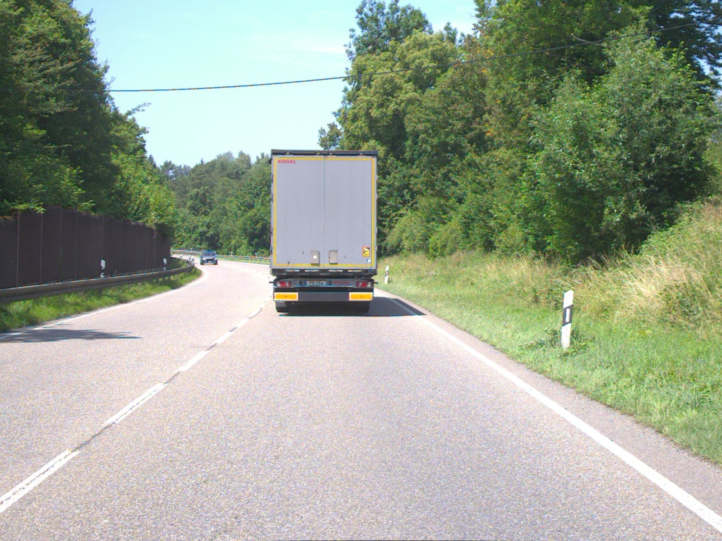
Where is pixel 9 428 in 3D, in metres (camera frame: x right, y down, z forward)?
(-3.00, 1.34, 13.26)

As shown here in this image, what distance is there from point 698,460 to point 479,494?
7.55 ft

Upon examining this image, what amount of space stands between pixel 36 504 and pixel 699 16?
4774cm

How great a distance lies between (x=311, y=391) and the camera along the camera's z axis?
16608mm

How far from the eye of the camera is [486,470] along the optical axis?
10.7m

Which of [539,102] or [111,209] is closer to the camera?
[539,102]

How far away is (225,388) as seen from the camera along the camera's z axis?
17017mm

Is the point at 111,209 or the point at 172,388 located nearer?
the point at 172,388

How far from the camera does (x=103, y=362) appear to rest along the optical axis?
21192mm

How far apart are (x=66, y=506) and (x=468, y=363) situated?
40.8 feet

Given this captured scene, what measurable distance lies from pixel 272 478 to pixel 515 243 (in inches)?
2206

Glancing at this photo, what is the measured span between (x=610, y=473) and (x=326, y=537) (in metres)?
3.14

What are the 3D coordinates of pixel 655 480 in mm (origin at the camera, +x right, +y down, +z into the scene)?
(1968, 1392, 10294)

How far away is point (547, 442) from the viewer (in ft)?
40.4

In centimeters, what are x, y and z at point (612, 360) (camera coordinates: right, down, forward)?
(295, 105, 1809)

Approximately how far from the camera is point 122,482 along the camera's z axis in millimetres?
10098

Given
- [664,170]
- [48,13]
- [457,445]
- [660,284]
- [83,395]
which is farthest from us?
[48,13]

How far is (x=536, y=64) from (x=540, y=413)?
136 feet

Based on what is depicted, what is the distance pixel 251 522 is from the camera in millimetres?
8676

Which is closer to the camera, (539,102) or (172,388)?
(172,388)

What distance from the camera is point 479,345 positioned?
82.6ft

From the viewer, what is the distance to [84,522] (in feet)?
28.2

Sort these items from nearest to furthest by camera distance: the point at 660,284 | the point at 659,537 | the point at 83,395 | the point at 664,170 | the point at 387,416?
the point at 659,537, the point at 387,416, the point at 83,395, the point at 660,284, the point at 664,170
